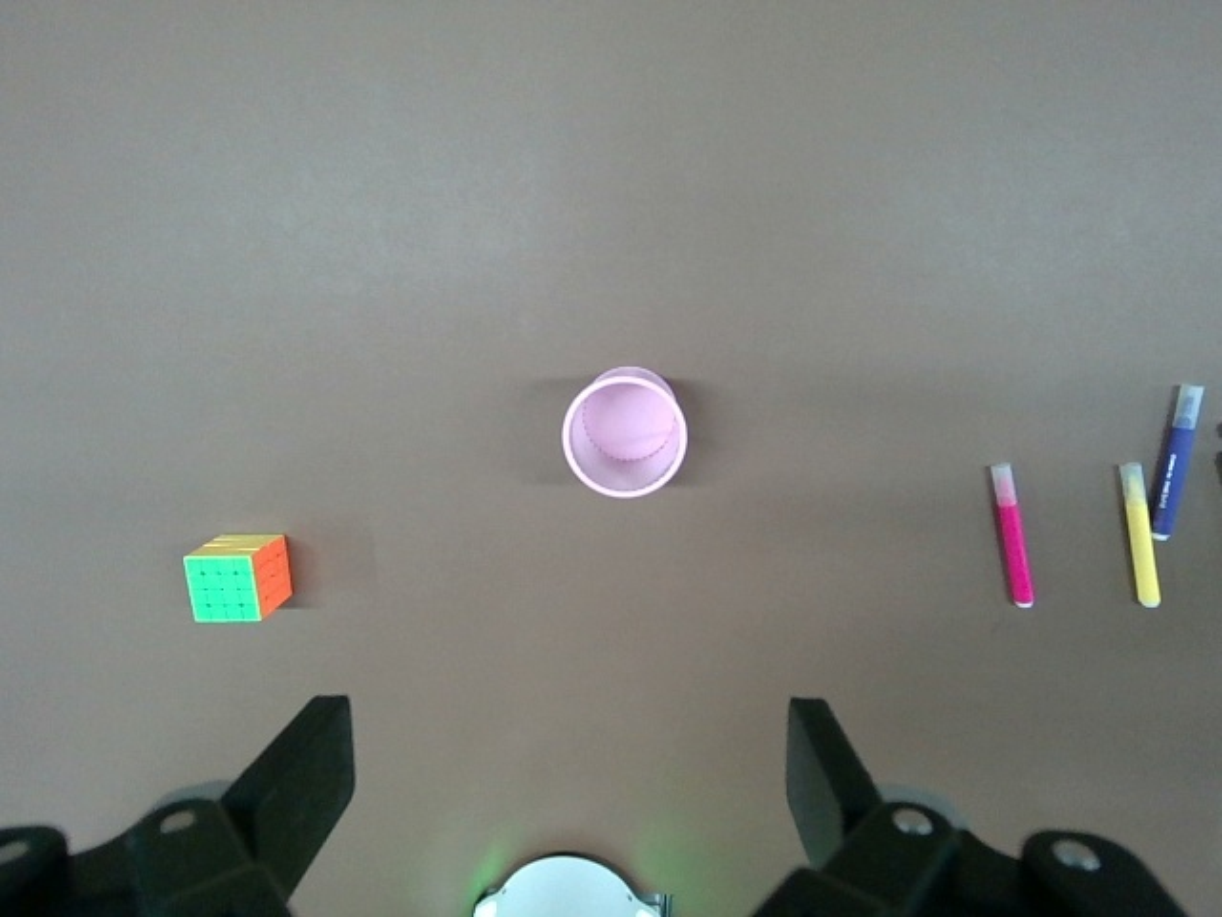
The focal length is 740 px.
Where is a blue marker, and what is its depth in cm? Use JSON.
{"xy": [1173, 469], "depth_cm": 60.8}
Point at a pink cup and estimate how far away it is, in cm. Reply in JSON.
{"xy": [625, 428], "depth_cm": 62.1}
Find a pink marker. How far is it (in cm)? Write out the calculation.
Position in the image: (1003, 476)
Endpoints: (1000, 465), (1024, 607)
Size in the image = sqrt((1024 - 1000)^2 + (607 - 465)^2) = 144 px
Physical size: about 12.9 cm
Distance from the camera = focal length * physical size / size in the image = 740 * 12.9 / 144 = 66.3 cm
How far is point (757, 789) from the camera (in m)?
0.70
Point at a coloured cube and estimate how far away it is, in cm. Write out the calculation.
Position in the image: (239, 581)
Endpoints: (237, 535), (237, 621)
Size in the image = 621 - 535 = 86 px
Physical size: about 7.6 cm
Distance from the camera = focal length * physical size / size in the image = 740 * 7.6 / 86 = 65.4 cm
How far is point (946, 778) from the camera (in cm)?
69.2
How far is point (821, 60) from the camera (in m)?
0.56
